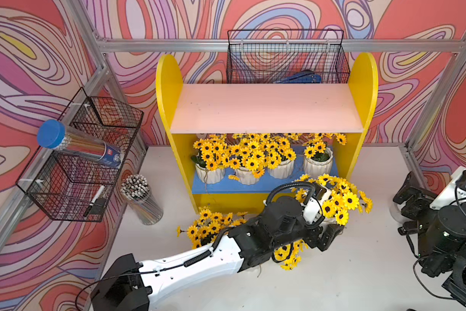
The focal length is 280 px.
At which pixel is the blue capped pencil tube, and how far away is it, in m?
(52, 134), 0.634 m
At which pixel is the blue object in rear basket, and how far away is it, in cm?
(306, 77), 90.4 cm
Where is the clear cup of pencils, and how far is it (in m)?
(136, 189), 0.849 m
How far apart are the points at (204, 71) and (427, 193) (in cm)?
81.3
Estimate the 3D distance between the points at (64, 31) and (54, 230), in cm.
55.5
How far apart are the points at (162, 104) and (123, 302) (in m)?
0.422
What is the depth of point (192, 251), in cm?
50.1
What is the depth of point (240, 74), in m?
1.018
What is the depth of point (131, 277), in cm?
43.6
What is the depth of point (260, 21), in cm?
88.5
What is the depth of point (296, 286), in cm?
84.7
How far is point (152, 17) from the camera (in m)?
0.862
